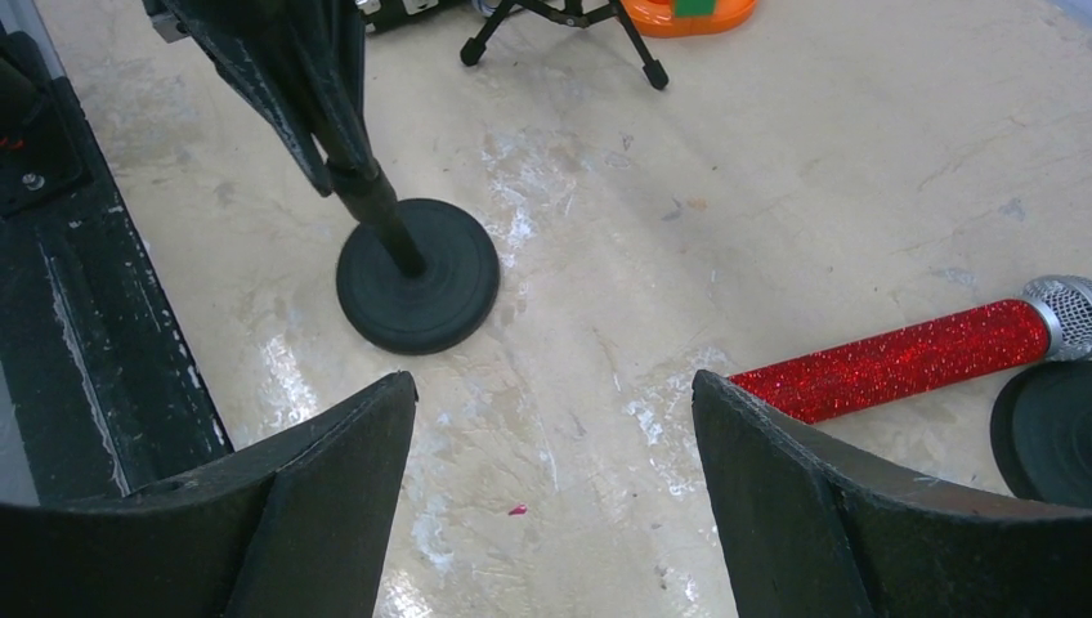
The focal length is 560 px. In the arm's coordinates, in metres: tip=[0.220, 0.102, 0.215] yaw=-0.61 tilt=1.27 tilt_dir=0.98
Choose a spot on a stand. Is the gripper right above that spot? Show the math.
Stand: at (475, 45)
Spot straight below the gripper: (577, 513)
Gap right in the picture ≈ -0.073 m
Gap up in the picture ≈ 0.354 m
Picture right, in the arm's axes = (cos(yaw), sin(yaw)) = (cos(-0.61), sin(-0.61)) = (0.820, -0.573)
Picture up, in the arm's axes = (-sin(yaw), cos(yaw)) = (0.573, 0.820)
Move = gap right · picture right + gap up · picture up = -0.073 · (0.820, -0.573) + 0.354 · (0.573, 0.820) = (0.143, 0.332) m
New position = tip + move = (0.220, 0.102) + (0.143, 0.332) = (0.363, 0.434) m
Length of the move = √(0.143² + 0.332²) = 0.361 m
Lined up (within 0.02 m)? 0.361 ≥ 0.02, so no
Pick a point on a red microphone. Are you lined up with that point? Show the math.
Red microphone: at (1010, 334)
Spot straight below the gripper: (577, 513)
Gap right in the picture ≈ 0.247 m
Gap up in the picture ≈ 0.086 m
Picture right, in the arm's axes = (cos(yaw), sin(yaw)) = (cos(-0.61), sin(-0.61)) = (0.820, -0.573)
Picture up, in the arm's axes = (-sin(yaw), cos(yaw)) = (0.573, 0.820)
Move = gap right · picture right + gap up · picture up = 0.247 · (0.820, -0.573) + 0.086 · (0.573, 0.820) = (0.252, -0.071) m
New position = tip + move = (0.220, 0.102) + (0.252, -0.071) = (0.472, 0.031) m
Length of the move = √(0.252² + (-0.071)²) = 0.262 m
Lined up (within 0.02 m)? 0.262 ≥ 0.02, so no
